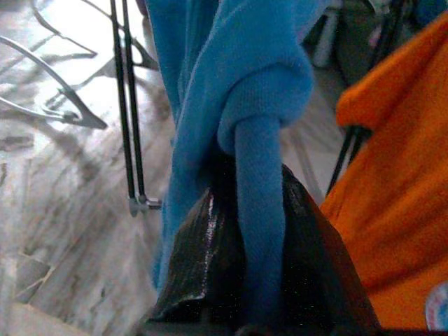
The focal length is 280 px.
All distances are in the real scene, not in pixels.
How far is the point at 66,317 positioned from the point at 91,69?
2.286 feet

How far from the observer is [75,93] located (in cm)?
85.2

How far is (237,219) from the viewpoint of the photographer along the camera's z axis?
2.44 inches

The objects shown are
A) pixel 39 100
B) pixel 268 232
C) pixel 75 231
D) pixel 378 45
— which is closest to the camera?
pixel 268 232

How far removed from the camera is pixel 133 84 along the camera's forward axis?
2.054 feet

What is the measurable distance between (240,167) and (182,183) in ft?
0.120

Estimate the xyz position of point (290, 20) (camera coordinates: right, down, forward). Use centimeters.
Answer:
(1.5, -3.3, 6.5)

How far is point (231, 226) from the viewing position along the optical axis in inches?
2.37

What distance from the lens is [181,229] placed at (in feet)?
0.214

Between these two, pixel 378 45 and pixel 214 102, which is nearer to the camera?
pixel 214 102

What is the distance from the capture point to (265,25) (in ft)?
0.209

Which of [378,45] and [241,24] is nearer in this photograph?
[241,24]

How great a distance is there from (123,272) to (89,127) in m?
0.522

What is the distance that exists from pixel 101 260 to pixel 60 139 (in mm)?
454

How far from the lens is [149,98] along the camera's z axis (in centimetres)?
109.1

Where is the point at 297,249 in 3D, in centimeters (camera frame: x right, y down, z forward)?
(1.4, 1.7, 5.7)

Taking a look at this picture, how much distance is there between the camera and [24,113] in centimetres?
99.0

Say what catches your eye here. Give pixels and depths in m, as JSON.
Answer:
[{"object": "blue garment", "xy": [260, 90], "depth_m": 0.063}]
